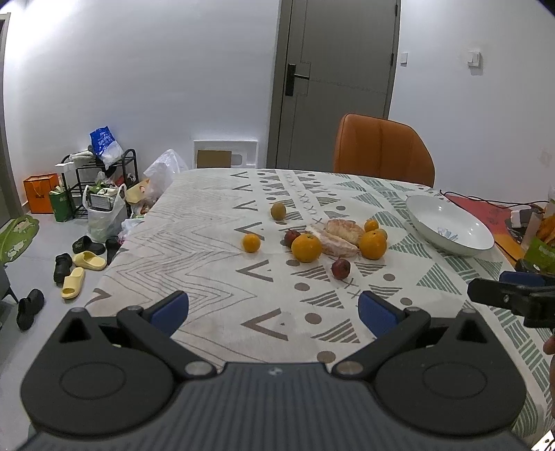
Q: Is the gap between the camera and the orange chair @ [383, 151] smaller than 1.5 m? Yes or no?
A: Yes.
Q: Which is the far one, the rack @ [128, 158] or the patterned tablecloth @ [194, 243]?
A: I think the rack.
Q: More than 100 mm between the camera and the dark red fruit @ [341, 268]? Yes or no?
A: Yes.
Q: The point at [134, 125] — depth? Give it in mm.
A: Roughly 1565 mm.
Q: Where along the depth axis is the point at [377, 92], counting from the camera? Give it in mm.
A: Approximately 1595 mm.
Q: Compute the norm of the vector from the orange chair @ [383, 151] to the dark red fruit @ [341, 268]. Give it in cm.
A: About 79.3 cm apart.
